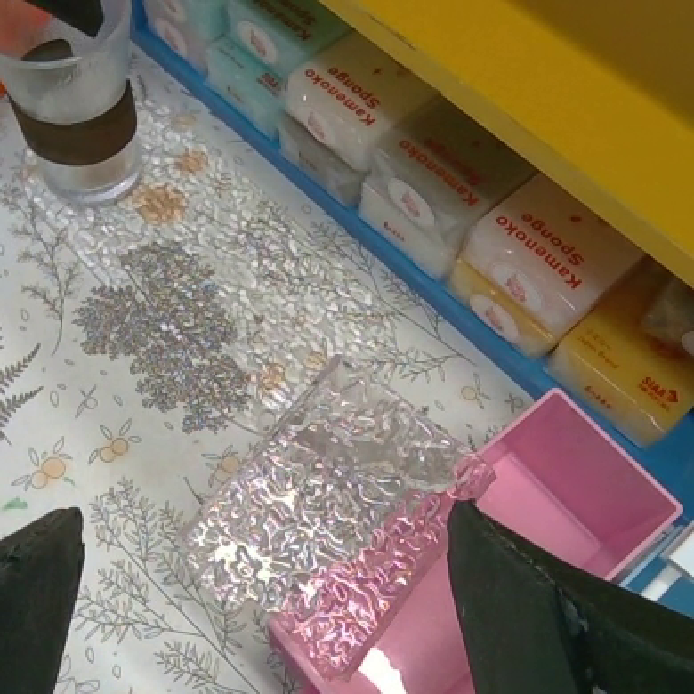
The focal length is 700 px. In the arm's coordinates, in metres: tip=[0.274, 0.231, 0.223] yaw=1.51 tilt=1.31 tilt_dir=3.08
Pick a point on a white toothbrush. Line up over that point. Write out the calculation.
White toothbrush: at (684, 550)
Where the gripper would land: (267, 630)
Gap right in the image ~ 0.162 m
Gap up in the image ~ 0.029 m
Image right, in the arm's axes = (cos(yaw), sin(yaw)) = (cos(1.51), sin(1.51)) = (0.061, 0.998)
Image up, in the arm's axes = (-sin(yaw), cos(yaw)) = (-0.998, 0.061)
Move = gap right * image right + gap up * image up = 0.162 * (0.061, 0.998) + 0.029 * (-0.998, 0.061) = (-0.019, 0.163) m
Target = tip + move = (0.274, 0.231) + (-0.019, 0.163) = (0.255, 0.394) m
Distance to move = sqrt((-0.019)**2 + 0.163**2) = 0.164 m
Lined up already (within 0.02 m)? 0.164 >= 0.02, so no
